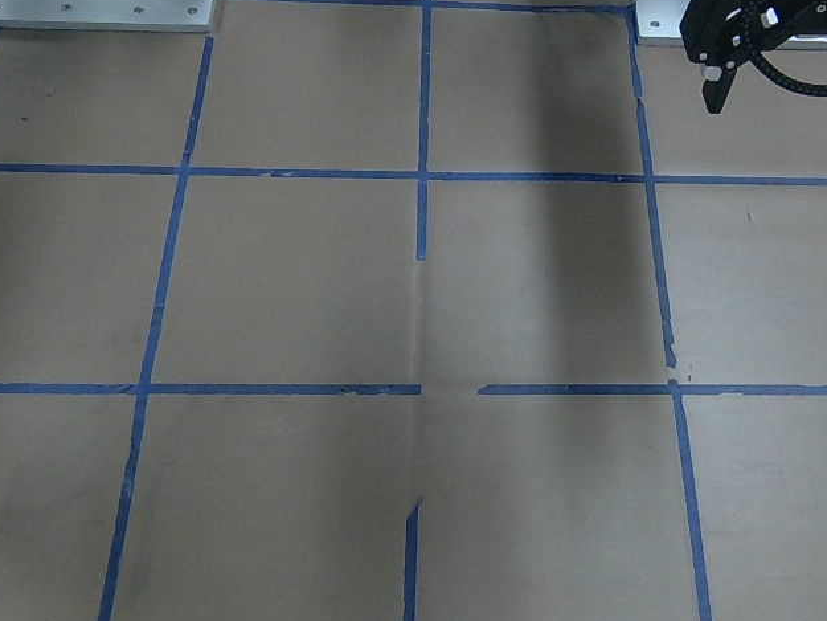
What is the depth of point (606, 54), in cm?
106.1
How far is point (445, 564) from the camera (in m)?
0.775
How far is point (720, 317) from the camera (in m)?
0.904
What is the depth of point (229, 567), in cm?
76.9
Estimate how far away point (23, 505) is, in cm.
78.6
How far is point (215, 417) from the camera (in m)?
0.830
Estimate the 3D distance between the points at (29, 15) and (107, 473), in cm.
55.2
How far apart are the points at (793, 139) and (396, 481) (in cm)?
57.0
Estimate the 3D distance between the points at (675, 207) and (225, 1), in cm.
57.1
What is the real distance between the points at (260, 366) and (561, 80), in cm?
46.0
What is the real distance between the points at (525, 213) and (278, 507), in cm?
37.3
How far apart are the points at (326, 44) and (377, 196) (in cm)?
21.4
